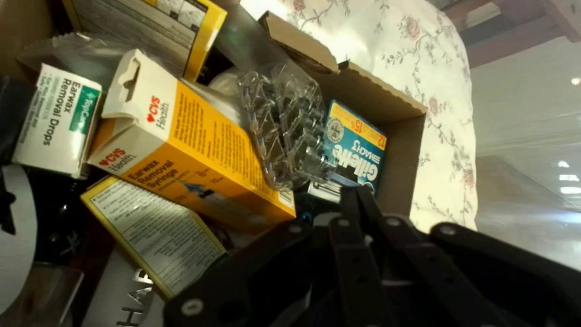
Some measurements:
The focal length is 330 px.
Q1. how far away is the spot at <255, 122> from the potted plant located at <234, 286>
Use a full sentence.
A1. I'd need a view that shows the potted plant, and this one doesn't.

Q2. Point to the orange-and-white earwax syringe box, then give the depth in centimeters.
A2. <199, 159>, 17.2 cm

